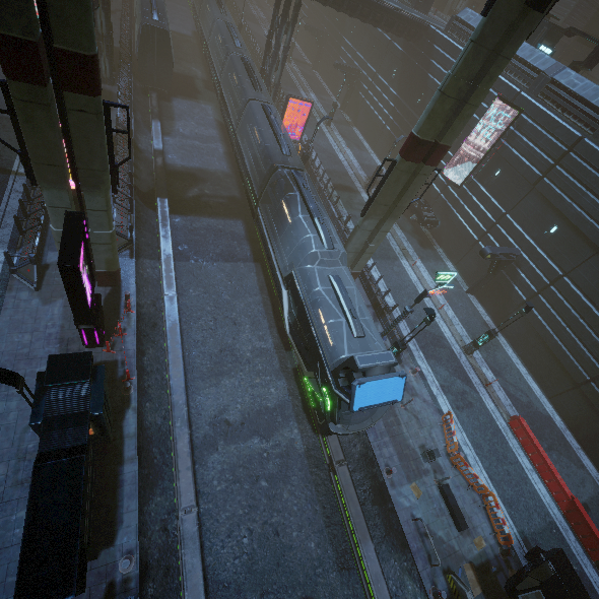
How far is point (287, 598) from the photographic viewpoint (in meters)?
12.4

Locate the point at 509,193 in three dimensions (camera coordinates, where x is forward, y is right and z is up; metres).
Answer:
(23.62, 15.59, 7.90)

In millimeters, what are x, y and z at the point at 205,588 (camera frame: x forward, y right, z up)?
(11261, -3148, -9705)

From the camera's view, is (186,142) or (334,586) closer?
(334,586)

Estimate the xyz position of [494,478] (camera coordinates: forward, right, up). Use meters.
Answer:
(16.98, 10.20, -9.31)

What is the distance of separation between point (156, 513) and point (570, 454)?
23.0 metres

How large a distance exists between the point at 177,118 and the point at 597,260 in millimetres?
33925

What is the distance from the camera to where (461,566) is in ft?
45.8

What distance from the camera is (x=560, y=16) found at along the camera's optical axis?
2909 cm

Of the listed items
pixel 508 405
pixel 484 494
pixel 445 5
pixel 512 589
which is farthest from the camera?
pixel 445 5

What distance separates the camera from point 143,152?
24.4 metres

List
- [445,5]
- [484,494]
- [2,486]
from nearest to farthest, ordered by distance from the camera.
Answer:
[2,486], [484,494], [445,5]

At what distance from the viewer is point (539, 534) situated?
1596cm

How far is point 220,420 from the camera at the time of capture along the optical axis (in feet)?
50.1

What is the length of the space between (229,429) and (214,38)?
124 feet

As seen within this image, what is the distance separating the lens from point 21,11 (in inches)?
306

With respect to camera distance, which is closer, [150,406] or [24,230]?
[150,406]

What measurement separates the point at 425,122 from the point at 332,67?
1568 inches

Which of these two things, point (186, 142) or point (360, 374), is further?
point (186, 142)

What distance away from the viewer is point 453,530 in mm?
14715

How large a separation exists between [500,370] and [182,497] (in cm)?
2068

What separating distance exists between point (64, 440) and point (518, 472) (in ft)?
68.8

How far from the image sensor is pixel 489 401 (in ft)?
65.8
